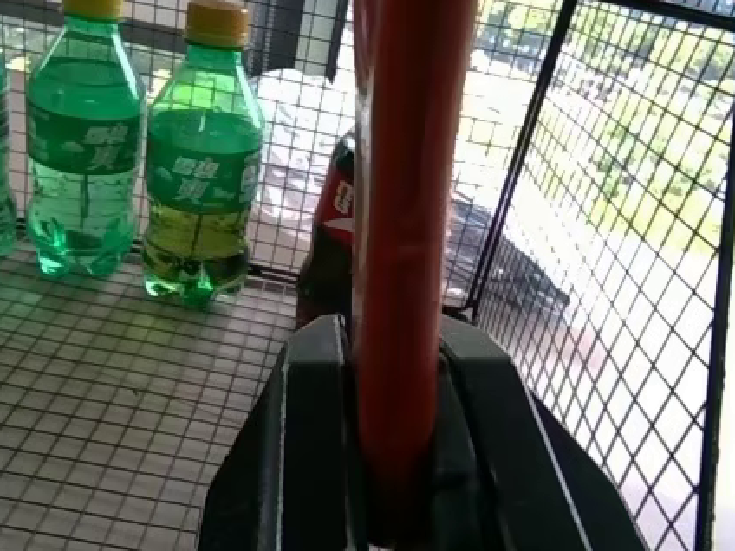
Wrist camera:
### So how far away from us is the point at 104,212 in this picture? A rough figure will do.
Somewhere near 35 cm.

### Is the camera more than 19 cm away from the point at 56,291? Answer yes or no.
Yes.

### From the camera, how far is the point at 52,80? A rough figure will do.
Its depth is about 32 cm.

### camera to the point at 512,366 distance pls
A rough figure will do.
Somewhere near 8 cm.

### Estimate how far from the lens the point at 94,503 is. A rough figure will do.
Approximately 24 cm.

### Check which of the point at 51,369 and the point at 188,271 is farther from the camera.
I'd go with the point at 188,271.

